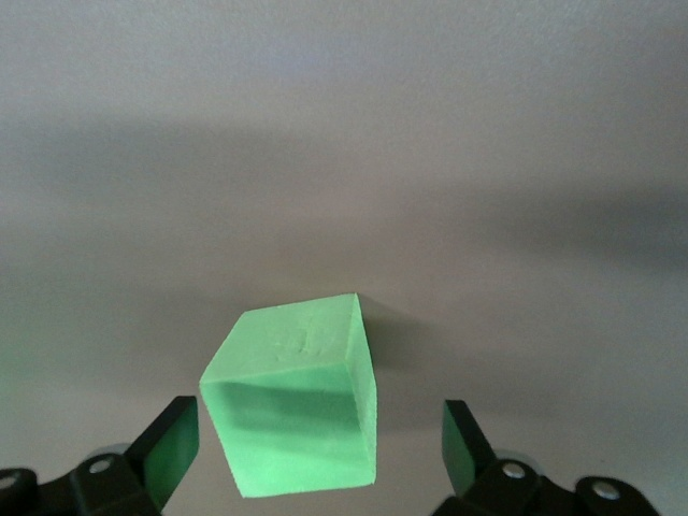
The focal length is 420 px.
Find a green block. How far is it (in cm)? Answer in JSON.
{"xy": [290, 392], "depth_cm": 15.3}
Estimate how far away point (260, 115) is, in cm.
17.3
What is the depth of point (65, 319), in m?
0.23
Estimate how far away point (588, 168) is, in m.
0.17
